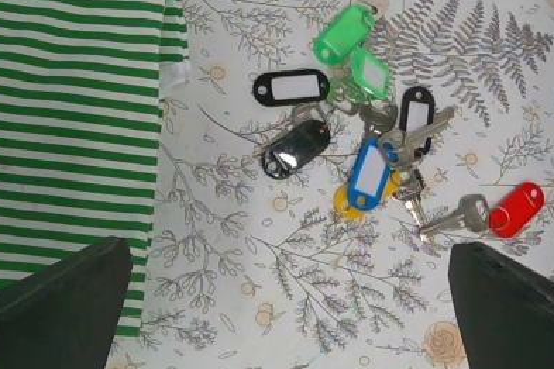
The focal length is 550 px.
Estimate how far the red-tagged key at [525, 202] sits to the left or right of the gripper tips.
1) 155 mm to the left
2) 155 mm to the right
2)
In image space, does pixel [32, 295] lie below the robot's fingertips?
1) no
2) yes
2)
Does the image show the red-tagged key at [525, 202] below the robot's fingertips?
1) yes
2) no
2)
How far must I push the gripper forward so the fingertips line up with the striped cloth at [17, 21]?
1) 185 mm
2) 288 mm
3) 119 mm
1)
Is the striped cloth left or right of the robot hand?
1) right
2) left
2)
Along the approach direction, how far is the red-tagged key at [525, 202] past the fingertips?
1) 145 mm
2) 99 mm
1)
